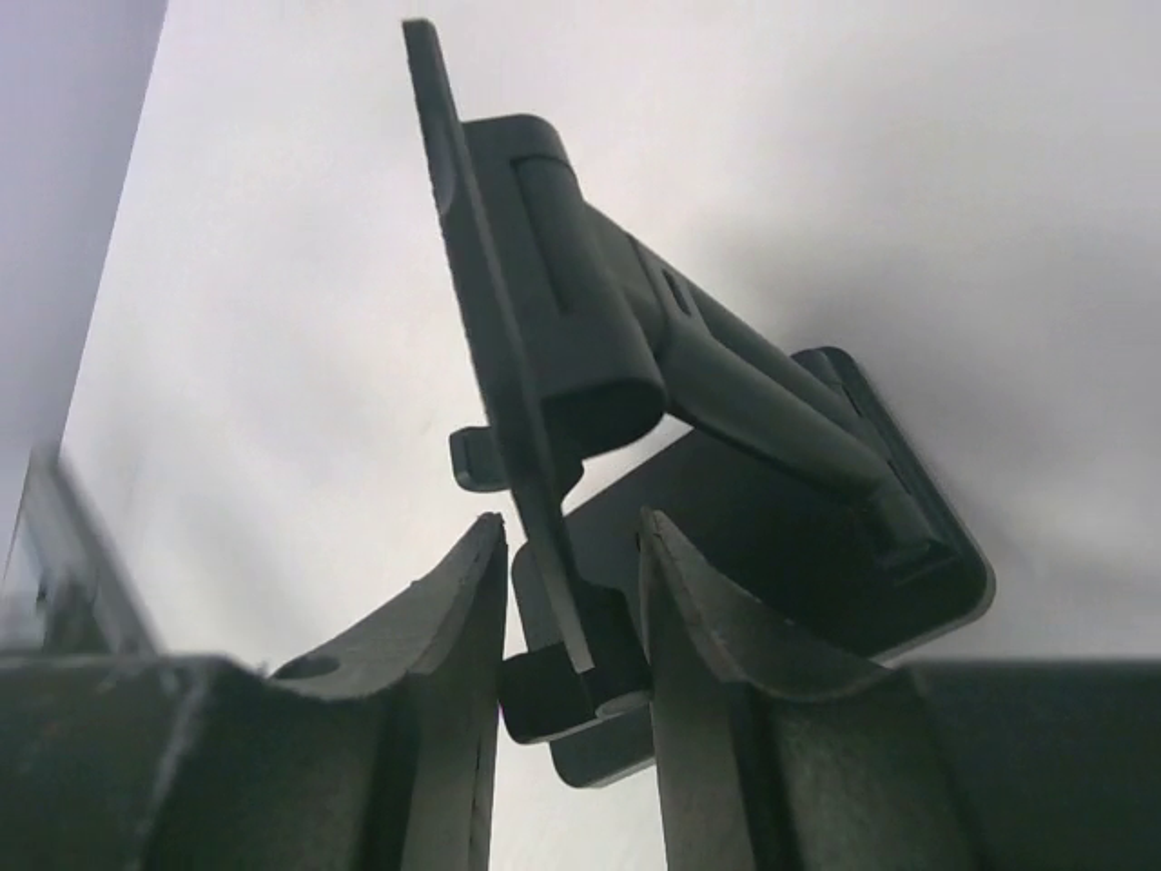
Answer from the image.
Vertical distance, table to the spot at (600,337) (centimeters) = 11.3
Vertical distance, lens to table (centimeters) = 17.5
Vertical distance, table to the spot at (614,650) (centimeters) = 8.1
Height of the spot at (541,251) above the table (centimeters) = 11.5
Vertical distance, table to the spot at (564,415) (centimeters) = 11.6
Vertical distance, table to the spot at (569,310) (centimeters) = 11.5
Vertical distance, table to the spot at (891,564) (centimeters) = 1.8
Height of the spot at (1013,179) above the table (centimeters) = 0.0
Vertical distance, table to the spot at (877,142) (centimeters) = 0.0
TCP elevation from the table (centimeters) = 6.2
